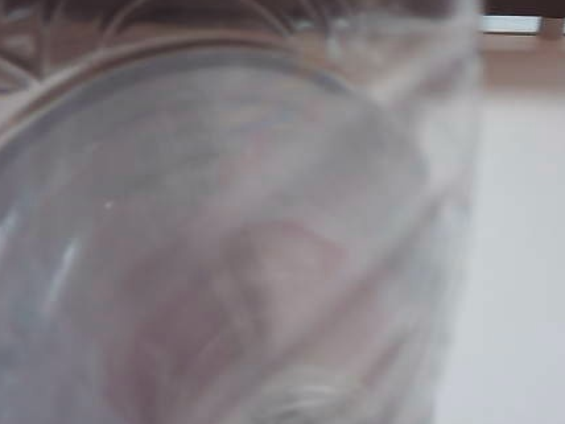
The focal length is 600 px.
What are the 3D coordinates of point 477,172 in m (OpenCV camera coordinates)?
(0.128, -0.026, 0.385)

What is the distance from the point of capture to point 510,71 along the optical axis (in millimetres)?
477

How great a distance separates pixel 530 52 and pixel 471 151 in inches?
6.21

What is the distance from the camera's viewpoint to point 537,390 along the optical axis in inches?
10.40

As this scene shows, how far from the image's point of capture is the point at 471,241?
1.113 ft

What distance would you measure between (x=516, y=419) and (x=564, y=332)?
56 millimetres

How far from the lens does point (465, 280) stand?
318mm

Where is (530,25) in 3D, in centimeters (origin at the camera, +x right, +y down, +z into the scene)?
(22.6, -17.0, 53.2)

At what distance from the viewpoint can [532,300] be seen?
0.993ft

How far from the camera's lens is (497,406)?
26.1 centimetres

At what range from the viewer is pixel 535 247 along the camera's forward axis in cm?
32.9

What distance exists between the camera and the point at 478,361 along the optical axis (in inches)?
11.01

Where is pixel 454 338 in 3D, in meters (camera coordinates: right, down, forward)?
(0.085, 0.063, 0.291)

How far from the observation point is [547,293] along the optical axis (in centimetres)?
30.4
